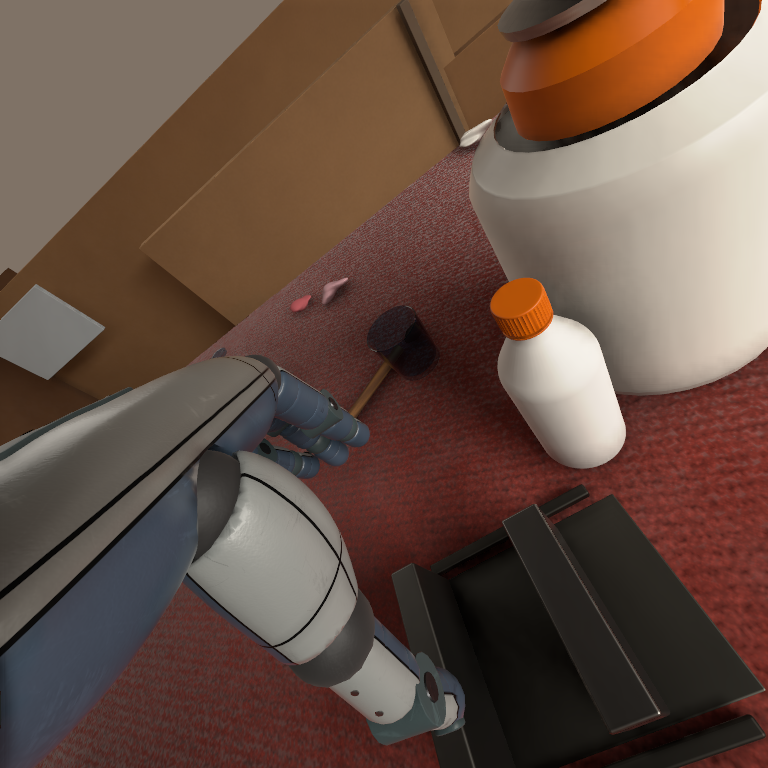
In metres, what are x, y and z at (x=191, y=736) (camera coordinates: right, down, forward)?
(-0.197, 0.360, 0.403)

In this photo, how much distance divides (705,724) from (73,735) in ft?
2.25

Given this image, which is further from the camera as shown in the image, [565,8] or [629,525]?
[629,525]

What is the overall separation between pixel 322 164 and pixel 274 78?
388mm

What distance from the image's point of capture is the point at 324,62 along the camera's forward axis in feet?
4.88

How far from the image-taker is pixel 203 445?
7.9cm

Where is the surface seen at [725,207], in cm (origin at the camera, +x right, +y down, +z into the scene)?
(17.6, -9.1, 20.4)

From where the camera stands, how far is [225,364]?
0.353 feet

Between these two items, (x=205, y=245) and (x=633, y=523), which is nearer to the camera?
(x=633, y=523)

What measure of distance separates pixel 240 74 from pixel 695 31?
1729 millimetres

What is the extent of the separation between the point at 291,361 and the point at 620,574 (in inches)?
22.37

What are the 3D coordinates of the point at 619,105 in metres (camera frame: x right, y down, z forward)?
(0.123, -0.146, 0.207)

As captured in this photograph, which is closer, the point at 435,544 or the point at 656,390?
the point at 656,390

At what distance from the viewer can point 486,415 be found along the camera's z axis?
41.5 centimetres

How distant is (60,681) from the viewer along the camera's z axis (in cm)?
4.7

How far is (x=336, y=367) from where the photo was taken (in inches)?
24.29

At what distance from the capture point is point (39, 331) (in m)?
1.58

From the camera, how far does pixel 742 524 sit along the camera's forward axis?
259 millimetres

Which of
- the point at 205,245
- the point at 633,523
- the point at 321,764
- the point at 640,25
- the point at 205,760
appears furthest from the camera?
the point at 205,245

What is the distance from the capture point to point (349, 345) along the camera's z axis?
0.63m

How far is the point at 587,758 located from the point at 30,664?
0.32 meters

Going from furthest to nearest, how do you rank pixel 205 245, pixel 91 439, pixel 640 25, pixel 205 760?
pixel 205 245, pixel 205 760, pixel 640 25, pixel 91 439

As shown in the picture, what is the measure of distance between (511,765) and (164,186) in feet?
6.51
